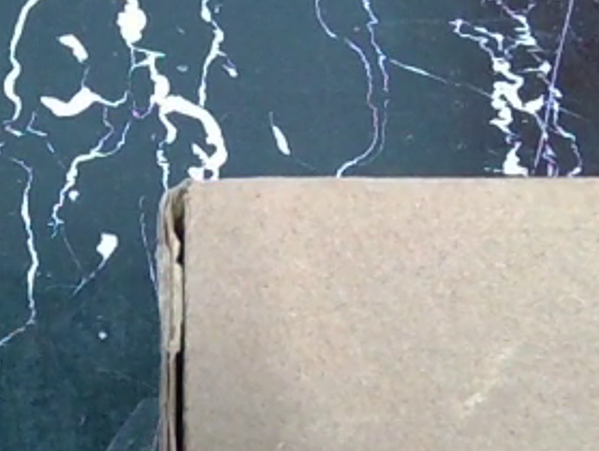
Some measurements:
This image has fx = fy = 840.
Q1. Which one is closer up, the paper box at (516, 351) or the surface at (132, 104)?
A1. the paper box at (516, 351)

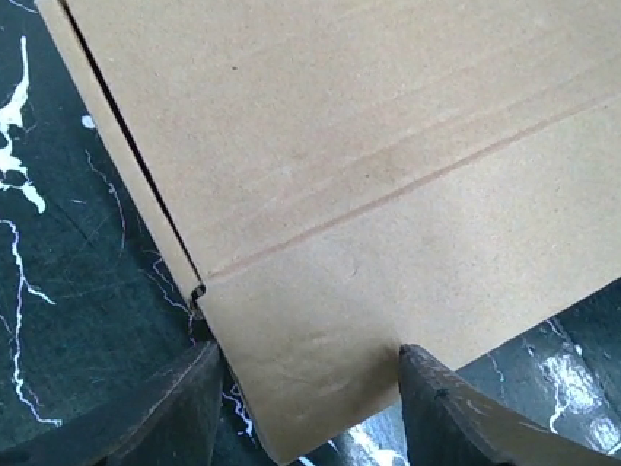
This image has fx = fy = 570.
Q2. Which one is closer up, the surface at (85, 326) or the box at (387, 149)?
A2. the box at (387, 149)

